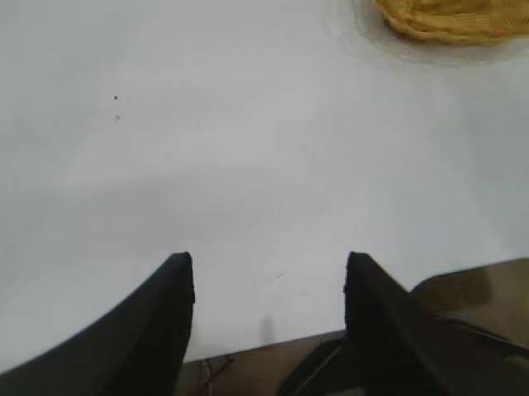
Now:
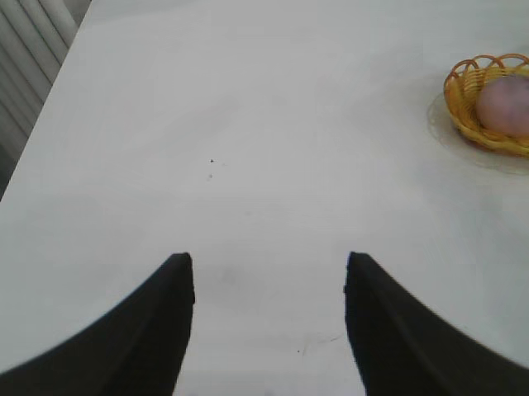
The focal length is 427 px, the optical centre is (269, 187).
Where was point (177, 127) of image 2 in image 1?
[66, 60]
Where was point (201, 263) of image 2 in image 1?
[127, 220]
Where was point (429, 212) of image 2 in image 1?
[364, 122]
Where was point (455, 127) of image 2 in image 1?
[383, 19]
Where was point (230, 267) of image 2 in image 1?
[160, 219]
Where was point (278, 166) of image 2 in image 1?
[196, 92]
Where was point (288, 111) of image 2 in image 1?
[197, 22]
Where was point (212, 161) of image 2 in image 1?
[115, 98]
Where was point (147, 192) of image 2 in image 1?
[47, 147]
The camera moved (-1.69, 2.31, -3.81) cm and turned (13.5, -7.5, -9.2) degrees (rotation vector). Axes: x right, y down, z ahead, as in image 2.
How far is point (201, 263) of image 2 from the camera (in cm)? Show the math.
In image 1: (127, 220)
Lens distortion: small
With the camera's turn undone = (127, 220) rotated by (-13.5, 7.5, 9.2) degrees = (171, 302)
Shift in y = 302 - 263 = 39 px
Pixels from centre = 302 - 187 = 115 px
Depth = (focal length * move down - pixels from centre * move ahead) / shift = (427 * 2.31 - 115 * (-3.81)) / 39 = (986.37 - (-438.15)) / 39 = 1424.52 / 39 = 36.5 cm
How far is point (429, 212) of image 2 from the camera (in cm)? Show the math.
In image 1: (364, 122)
Lens distortion: small
With the camera's turn undone = (364, 122) rotated by (-13.5, 7.5, 9.2) degrees = (426, 244)
Shift in y = 244 - 212 = 32 px
Pixels from centre = 244 - 187 = 57 px
Depth = (focal length * move down - pixels from centre * move ahead) / shift = (427 * 2.31 - 57 * (-3.81)) / 32 = (986.37 - (-217.17)) / 32 = 1203.54 / 32 = 37.6 cm
